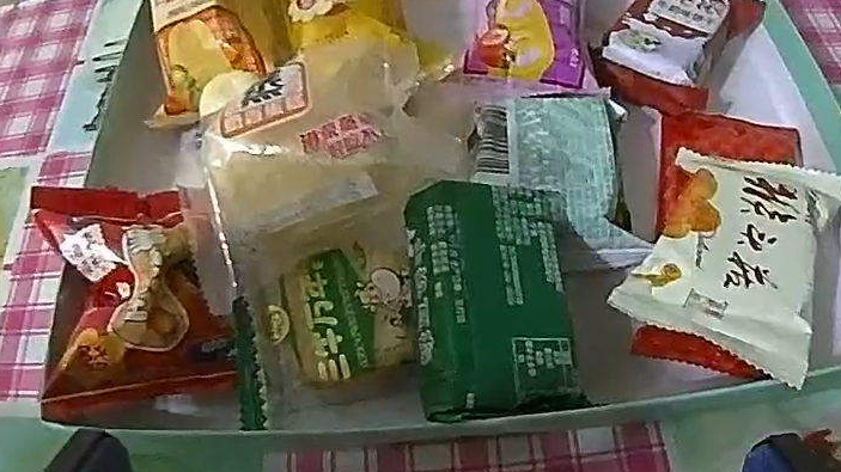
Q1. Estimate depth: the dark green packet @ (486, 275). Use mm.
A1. ~211 mm

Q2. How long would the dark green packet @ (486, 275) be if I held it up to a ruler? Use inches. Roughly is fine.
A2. ~3 in

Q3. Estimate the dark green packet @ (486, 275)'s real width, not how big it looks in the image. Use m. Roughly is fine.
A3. ~0.04 m

